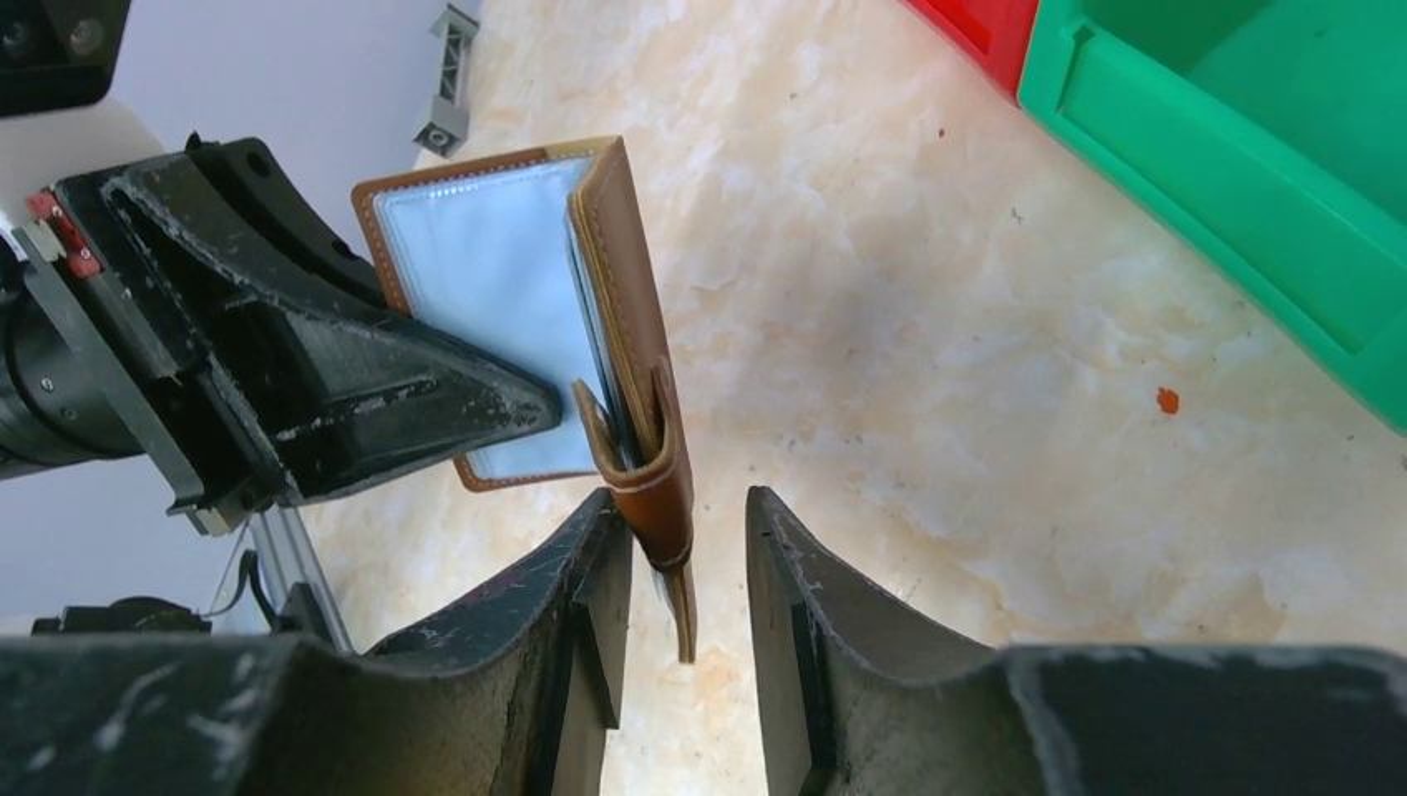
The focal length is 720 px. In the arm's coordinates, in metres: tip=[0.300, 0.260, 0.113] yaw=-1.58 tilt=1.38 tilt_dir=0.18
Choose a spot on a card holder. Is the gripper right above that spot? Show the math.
Card holder: at (505, 236)
Where the gripper would land: (916, 574)
Offset right in the image ≈ -0.010 m
Offset up in the image ≈ 0.050 m
Image right, in the arm's axes = (cos(yaw), sin(yaw)) = (cos(-1.58), sin(-1.58)) = (-0.009, -1.000)
Image up, in the arm's axes = (-sin(yaw), cos(yaw)) = (1.000, -0.009)
Move = offset right × image right + offset up × image up = -0.010 × (-0.009, -1.000) + 0.050 × (1.000, -0.009) = (0.050, 0.010) m
Goal = tip + move = (0.300, 0.260) + (0.050, 0.010) = (0.350, 0.270) m
Length of the move = √(0.050² + 0.010²) = 0.051 m
Lined up (within 0.02 m)? 0.051 ≥ 0.02, so no
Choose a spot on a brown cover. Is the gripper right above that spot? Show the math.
Brown cover: at (652, 490)
Where the gripper would land: (916, 574)
Offset right in the image ≈ 0.014 m (measured parallel to the ground, though from here the point appears left of the landing spot)
Offset up in the image ≈ -0.006 m (measured parallel to the ground, though from here the point appears above the landing spot)
Image right, in the arm's axes = (cos(yaw), sin(yaw)) = (cos(-1.58), sin(-1.58)) = (-0.009, -1.000)
Image up, in the arm's axes = (-sin(yaw), cos(yaw)) = (1.000, -0.009)
Move = offset right × image right + offset up × image up = 0.014 × (-0.009, -1.000) + (-0.006) × (1.000, -0.009) = (-0.006, -0.014) m
Goal = tip + move = (0.300, 0.260) + (-0.006, -0.014) = (0.294, 0.246) m
Length of the move = √((-0.006)² + (-0.014)²) = 0.015 m
Lined up (within 0.02 m)? 0.015 < 0.02, so yes
